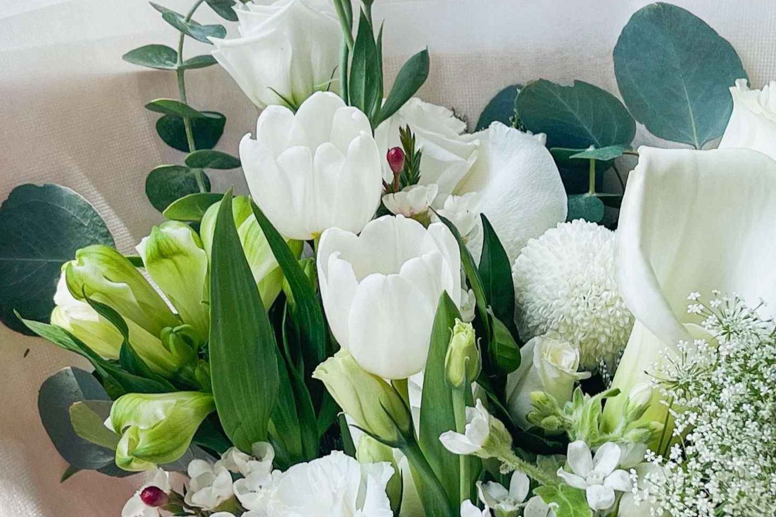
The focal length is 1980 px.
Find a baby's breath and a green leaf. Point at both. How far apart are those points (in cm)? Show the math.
Baby's breath: pixel (774, 457), depth ≈ 52.1 cm
Green leaf: pixel (239, 339), depth ≈ 53.5 cm
Offset in the image plane ≈ 14.6 cm
Depth offset = 53.5 - 52.1 = 1.4 cm
Straight-line distance = sqrt(offset in the image plane^2 + depth offset^2) = sqrt(14.6^2 + 1.4^2) = 14.7 cm
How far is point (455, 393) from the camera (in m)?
0.528
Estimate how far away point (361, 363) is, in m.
0.530
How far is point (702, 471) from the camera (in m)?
0.526
